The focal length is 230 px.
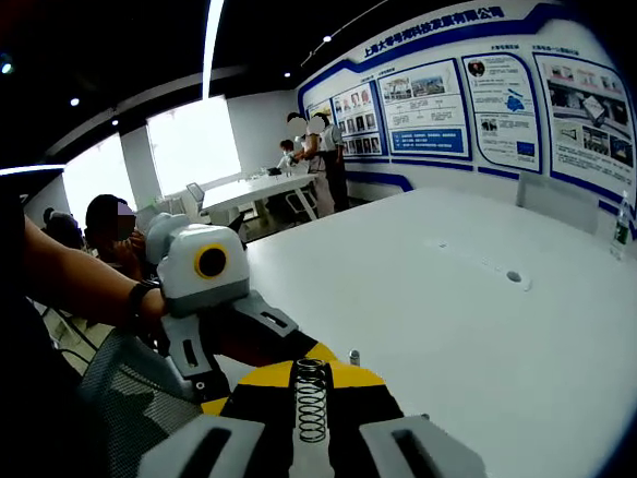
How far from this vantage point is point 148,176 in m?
3.472

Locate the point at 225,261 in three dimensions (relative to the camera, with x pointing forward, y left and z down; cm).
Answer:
(16.7, 7.2, 1.7)

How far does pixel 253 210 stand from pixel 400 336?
175.58 inches

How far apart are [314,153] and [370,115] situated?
1090 millimetres

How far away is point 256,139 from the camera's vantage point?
4.232 m

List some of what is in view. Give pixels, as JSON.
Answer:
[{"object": "spring", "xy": [310, 398]}]

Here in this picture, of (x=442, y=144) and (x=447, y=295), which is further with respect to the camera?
(x=442, y=144)

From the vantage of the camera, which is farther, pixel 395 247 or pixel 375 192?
pixel 375 192

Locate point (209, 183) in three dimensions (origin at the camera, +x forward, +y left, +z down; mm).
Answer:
(4069, 2108, -1108)

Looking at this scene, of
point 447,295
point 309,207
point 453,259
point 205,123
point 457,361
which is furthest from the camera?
point 205,123

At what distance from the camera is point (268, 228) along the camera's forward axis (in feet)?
10.500

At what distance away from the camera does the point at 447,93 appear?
65.09 inches

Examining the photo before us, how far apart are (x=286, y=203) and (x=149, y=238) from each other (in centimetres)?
245.8

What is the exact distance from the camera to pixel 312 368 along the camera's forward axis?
0.111 m

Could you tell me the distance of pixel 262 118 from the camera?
416.0cm

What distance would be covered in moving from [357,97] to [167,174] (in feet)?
11.851

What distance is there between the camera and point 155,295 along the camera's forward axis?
0.602 feet

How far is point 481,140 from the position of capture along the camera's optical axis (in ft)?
5.173
